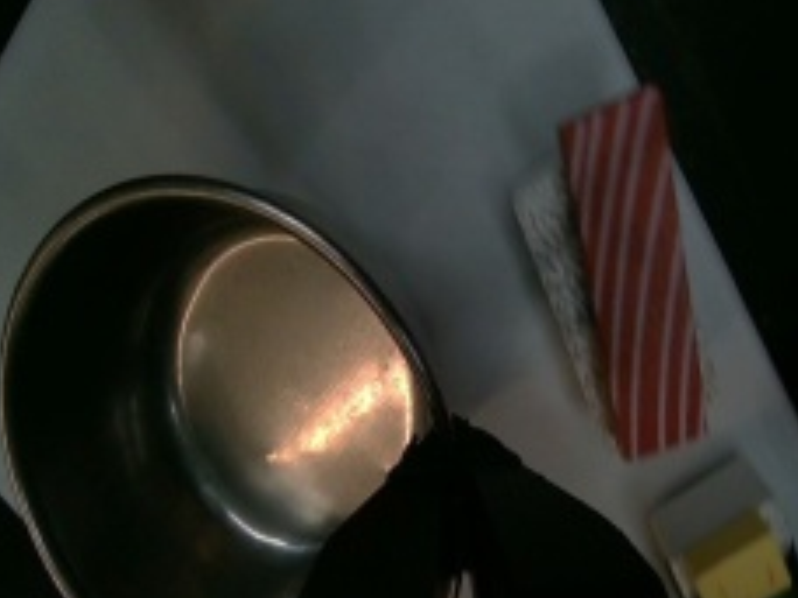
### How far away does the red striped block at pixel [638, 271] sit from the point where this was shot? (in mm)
Looks like 153 millimeters.

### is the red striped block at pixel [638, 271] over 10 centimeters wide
no

